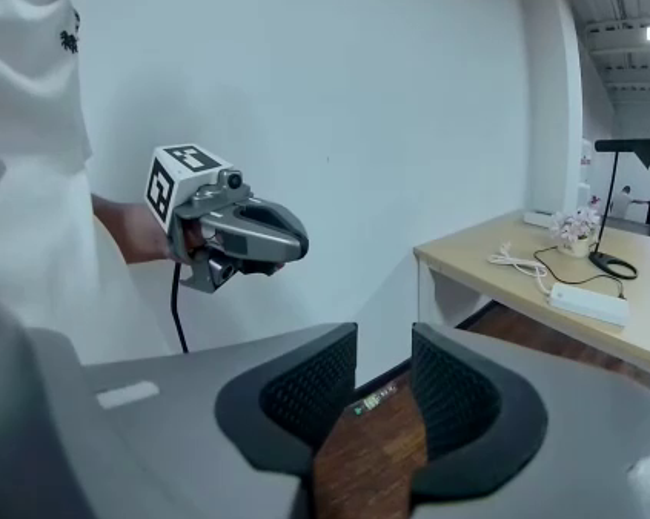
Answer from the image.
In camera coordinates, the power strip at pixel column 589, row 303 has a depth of 13.9 inches.
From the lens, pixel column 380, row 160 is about 28.6 inches away.
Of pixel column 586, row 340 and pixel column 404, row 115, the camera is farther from pixel column 404, row 115.
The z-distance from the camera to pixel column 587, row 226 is 19.1 inches.
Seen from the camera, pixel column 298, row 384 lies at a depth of 3.3 inches.
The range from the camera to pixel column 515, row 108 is 34.9 inches.
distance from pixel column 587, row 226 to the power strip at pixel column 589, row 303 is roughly 14.6 inches
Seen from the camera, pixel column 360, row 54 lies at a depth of 22.1 inches.
